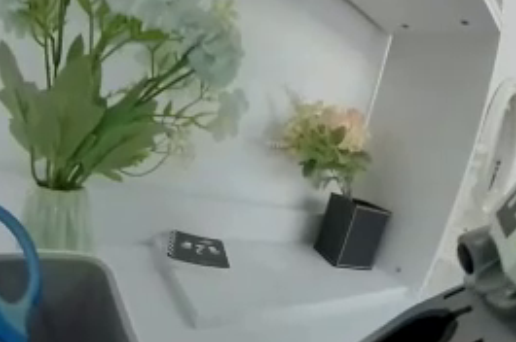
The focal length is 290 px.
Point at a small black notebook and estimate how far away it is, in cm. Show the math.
Location: (191, 249)
Opposite edges: (168, 245), (226, 254)
Apparent span = sqrt((226 - 168)^2 + (254 - 245)^2) = 59 px
True span: about 7.9 cm
Depth = focal length * true span / apparent span = 290 * 7.9 / 59 = 38.8 cm
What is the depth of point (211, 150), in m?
0.44
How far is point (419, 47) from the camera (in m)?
0.53
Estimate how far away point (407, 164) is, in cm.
54.1
